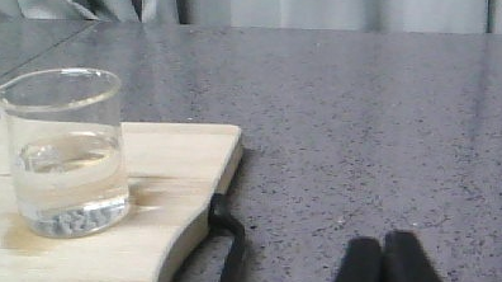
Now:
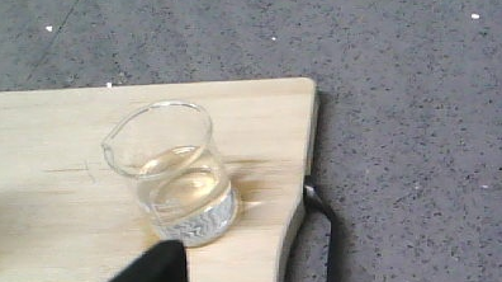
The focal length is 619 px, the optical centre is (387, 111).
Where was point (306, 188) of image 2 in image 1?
[213, 204]
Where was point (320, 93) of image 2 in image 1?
[245, 146]
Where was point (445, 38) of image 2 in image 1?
[381, 121]
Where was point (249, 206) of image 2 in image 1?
[143, 209]
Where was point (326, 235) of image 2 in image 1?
[227, 249]
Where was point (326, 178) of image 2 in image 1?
[238, 210]
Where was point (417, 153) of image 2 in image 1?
[343, 196]
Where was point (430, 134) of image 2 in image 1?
[359, 183]
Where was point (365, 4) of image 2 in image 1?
[304, 96]
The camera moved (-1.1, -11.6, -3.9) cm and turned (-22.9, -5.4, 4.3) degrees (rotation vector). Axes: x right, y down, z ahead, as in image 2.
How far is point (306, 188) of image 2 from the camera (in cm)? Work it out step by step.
In image 1: (213, 204)
Lens distortion: small
Corrected for the turn = (213, 204) rotated by (22.9, 5.4, -4.3) degrees = (271, -36)
Parallax in y = -36 - 188 = -224 px
Pixels from centre = -36 - 111 = -147 px
Depth = (focal length * move down - pixels from centre * move ahead) / parallax = (619 * (-11.6) - (-147) * (-3.9)) / (-224) = (-7180.4 - 573.3) / (-224) = -7753.7 / (-224) = 34.6 cm
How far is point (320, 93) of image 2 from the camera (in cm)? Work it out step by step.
In image 1: (245, 146)
Lens distortion: small
Corrected for the turn = (245, 146) rotated by (22.9, 5.4, -4.3) degrees = (293, -99)
Parallax in y = -99 - 93 = -192 px
Pixels from centre = -99 - 111 = -210 px
Depth = (focal length * move down - pixels from centre * move ahead) / parallax = (619 * (-11.6) - (-210) * (-3.9)) / (-192) = (-7180.4 - 819) / (-192) = -7999.4 / (-192) = 41.7 cm
